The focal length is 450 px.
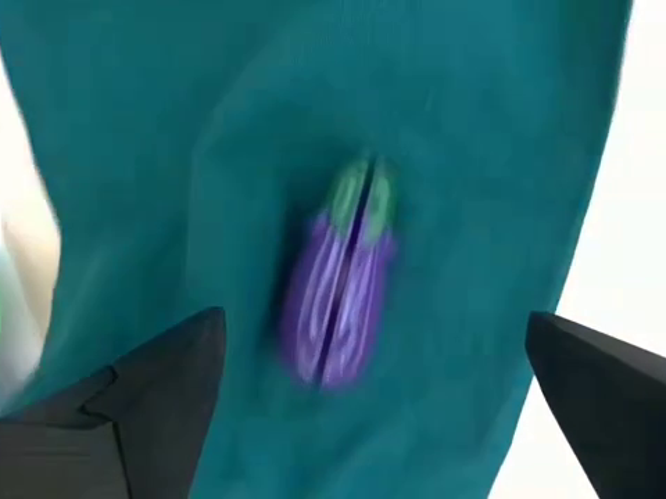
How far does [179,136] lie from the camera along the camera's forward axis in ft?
0.546

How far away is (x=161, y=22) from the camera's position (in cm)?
16.2

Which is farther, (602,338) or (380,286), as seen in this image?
(380,286)

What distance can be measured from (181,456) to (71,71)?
0.507ft

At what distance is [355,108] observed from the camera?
147 millimetres

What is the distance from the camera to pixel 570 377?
3.63 inches

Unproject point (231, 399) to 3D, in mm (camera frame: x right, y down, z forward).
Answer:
(-37, 54, 161)

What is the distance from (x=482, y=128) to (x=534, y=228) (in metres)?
0.038

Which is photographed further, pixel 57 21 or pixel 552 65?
pixel 57 21

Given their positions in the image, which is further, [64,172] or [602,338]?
[64,172]

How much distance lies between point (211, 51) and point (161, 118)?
0.100 ft

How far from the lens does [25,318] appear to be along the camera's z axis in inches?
7.42

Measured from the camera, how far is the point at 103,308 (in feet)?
0.472

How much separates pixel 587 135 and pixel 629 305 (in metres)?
0.062

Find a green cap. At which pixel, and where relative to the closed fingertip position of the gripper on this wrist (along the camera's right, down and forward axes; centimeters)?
(346, 198), offset (-0.6, -3.5, 3.2)

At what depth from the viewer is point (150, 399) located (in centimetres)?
6.8

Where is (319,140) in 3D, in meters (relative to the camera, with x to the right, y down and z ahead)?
(-0.004, -0.036, 0.148)

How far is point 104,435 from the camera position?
0.056 m
